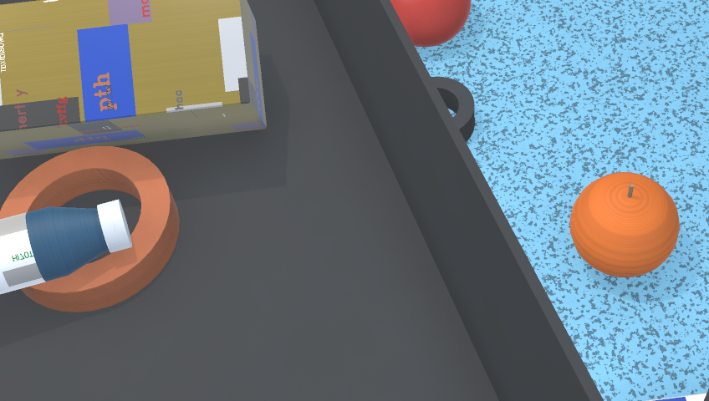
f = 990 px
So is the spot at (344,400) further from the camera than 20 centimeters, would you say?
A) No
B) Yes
B
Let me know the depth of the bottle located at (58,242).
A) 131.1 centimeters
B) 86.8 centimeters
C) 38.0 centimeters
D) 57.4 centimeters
D
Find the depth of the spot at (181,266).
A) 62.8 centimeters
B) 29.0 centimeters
A
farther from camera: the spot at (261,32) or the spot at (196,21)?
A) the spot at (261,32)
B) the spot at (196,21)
A
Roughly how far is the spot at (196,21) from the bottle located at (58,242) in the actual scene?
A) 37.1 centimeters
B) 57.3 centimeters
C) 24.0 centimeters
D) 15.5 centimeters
D
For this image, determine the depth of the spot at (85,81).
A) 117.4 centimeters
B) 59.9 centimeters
B
